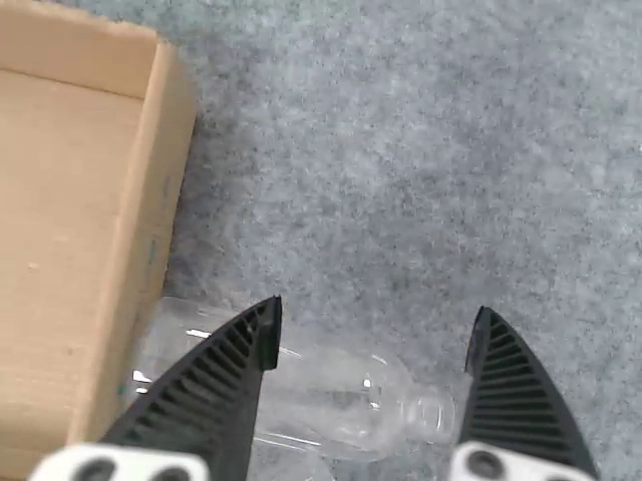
Could you estimate how far the spot at column 321, row 392 is from the camera? I need it in centimeters.
Answer: 18.7
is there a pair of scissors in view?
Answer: No, no scissors.
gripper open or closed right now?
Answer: Open.
Which has the lower depth value, point column 302, row 326 or point column 488, row 435?
Answer: point column 488, row 435
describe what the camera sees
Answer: An open gripper with black ridged fingers is over a clear plastic bottle lying on a mottled grey surface, next to a cardboard box on the left.
